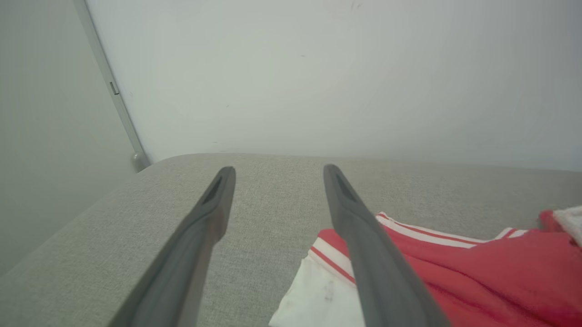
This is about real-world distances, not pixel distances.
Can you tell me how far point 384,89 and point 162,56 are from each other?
55.6cm

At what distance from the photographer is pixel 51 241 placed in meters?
0.258

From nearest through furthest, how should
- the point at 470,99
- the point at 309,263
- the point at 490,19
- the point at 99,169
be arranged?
the point at 309,263
the point at 490,19
the point at 470,99
the point at 99,169

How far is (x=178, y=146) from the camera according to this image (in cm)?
69.5

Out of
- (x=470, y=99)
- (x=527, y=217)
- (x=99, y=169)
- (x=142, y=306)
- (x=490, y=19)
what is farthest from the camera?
(x=99, y=169)

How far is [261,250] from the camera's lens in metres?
0.224

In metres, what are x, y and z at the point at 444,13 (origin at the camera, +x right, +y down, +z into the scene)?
(0.298, -0.273, 0.409)

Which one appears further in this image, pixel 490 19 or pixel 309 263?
pixel 490 19

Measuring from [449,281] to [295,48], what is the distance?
48.6cm

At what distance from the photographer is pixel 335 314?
162mm

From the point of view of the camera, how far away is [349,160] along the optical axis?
1.288 feet

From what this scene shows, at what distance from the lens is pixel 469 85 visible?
0.454m

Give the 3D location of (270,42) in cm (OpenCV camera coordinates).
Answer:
(-4.3, -25.6, 49.7)

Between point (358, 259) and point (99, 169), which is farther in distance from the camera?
point (99, 169)

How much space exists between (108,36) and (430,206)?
811 millimetres

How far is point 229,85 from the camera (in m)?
0.563

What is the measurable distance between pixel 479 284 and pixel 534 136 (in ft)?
1.816

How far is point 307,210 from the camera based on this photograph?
0.885 feet

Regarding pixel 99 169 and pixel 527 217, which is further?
pixel 99 169

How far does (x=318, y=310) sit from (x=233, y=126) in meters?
0.525

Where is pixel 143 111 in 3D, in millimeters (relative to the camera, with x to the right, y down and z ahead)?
(-438, -135, 657)

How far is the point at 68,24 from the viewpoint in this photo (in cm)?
49.8

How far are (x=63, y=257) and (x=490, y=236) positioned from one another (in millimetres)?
463
